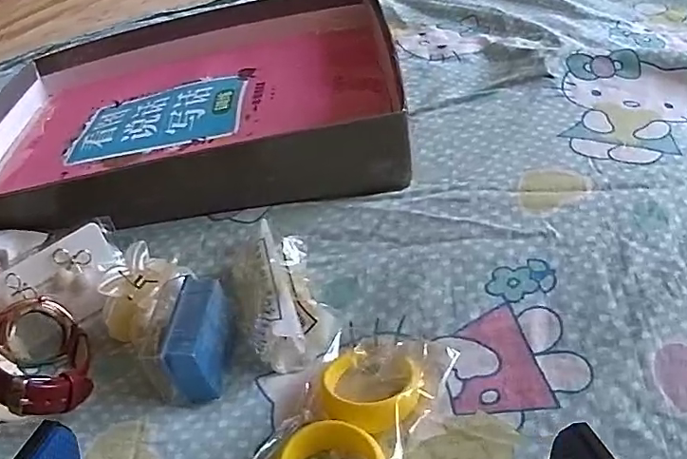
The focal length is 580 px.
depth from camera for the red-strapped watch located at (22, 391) The depth is 192 millimetres.
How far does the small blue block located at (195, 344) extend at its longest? Maybe 49 millimetres.
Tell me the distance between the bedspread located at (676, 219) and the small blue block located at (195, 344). ~214 millimetres
